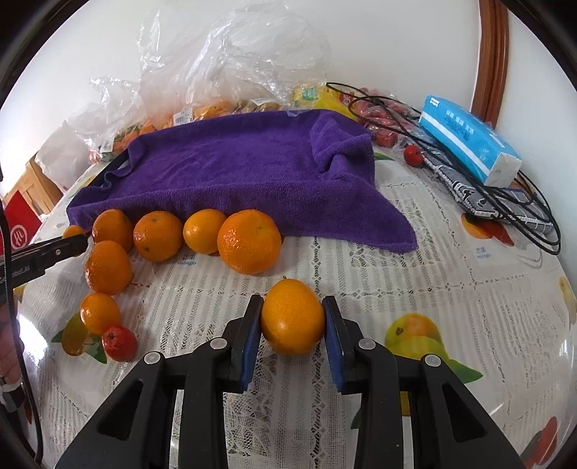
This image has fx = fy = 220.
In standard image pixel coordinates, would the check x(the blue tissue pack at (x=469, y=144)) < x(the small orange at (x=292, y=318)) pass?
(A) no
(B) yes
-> (A) no
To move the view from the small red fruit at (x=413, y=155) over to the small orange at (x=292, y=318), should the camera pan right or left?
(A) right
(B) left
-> (B) left
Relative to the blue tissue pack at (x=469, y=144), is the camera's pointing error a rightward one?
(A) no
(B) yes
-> (A) no
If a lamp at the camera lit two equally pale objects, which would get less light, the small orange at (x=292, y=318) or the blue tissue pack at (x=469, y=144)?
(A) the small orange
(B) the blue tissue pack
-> (B) the blue tissue pack
